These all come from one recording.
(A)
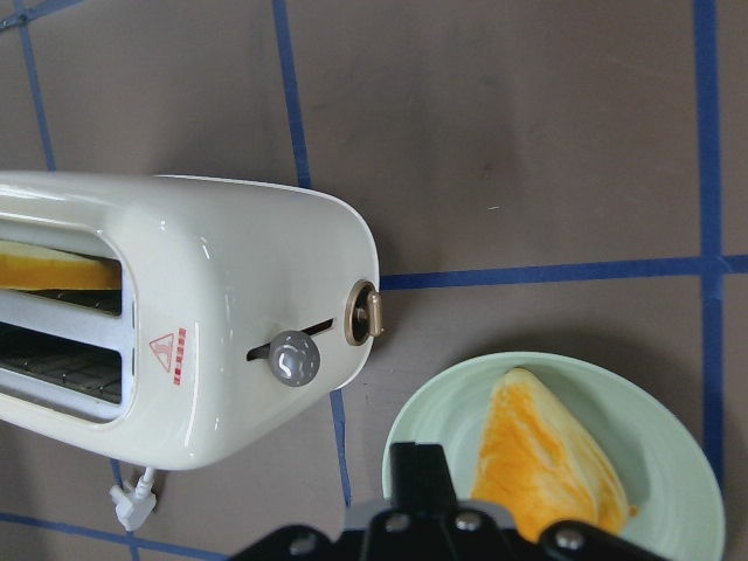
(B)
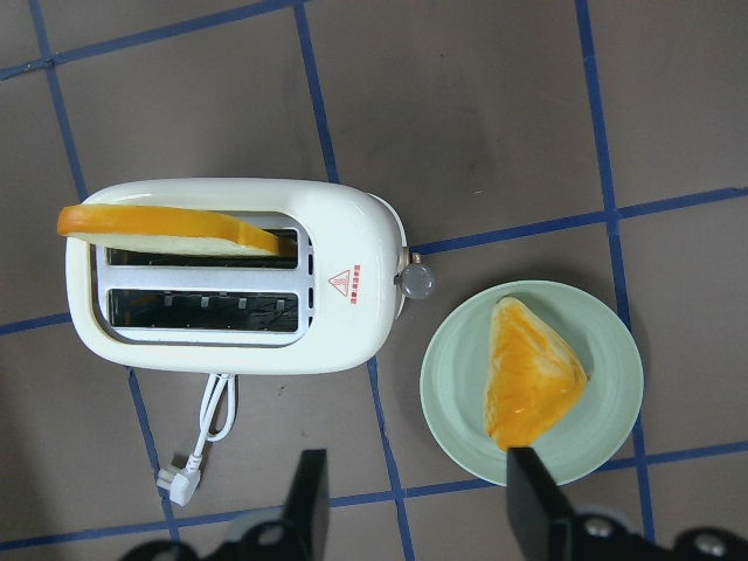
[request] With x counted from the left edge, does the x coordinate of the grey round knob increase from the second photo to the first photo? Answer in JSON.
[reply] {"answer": "no"}
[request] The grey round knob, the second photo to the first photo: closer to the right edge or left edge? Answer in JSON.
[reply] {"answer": "left edge"}
